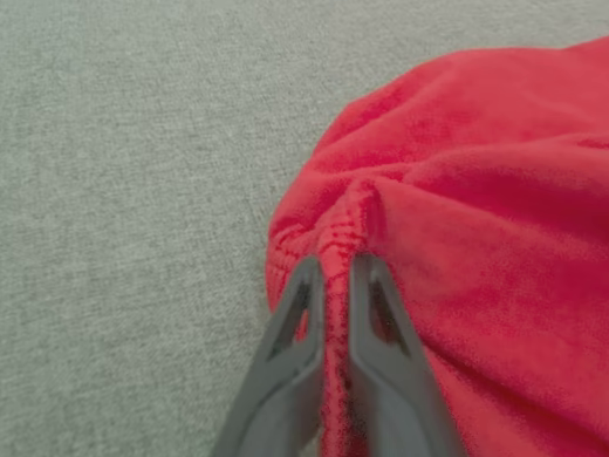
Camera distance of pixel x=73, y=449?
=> Pixel x=73, y=449 has a depth from the camera of 11.3 cm.
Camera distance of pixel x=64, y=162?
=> Pixel x=64, y=162 has a depth from the camera of 16.9 cm.
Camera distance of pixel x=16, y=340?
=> Pixel x=16, y=340 has a depth from the camera of 12.8 cm.
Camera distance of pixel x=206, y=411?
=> Pixel x=206, y=411 has a depth from the camera of 11.9 cm.
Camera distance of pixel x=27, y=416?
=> Pixel x=27, y=416 has a depth from the camera of 11.7 cm.
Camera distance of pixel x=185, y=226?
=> Pixel x=185, y=226 has a depth from the camera of 15.3 cm.
